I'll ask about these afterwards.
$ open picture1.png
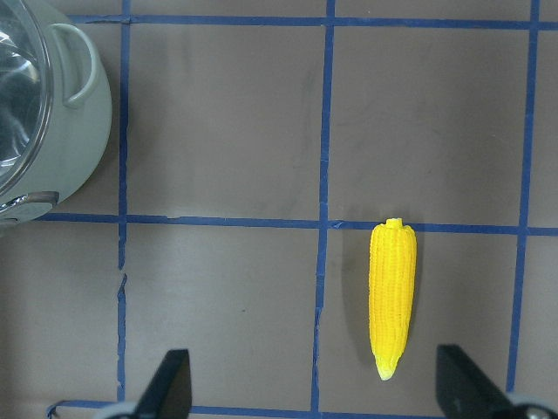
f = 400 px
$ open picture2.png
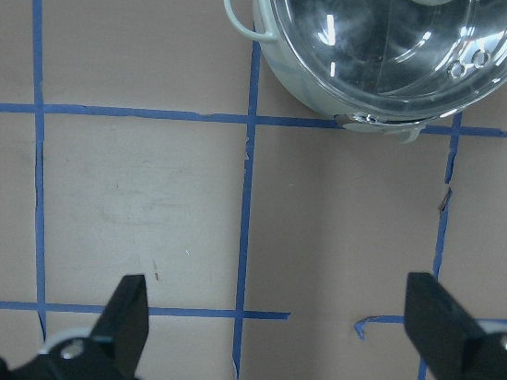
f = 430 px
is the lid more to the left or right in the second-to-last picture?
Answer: left
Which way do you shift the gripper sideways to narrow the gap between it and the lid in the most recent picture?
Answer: right
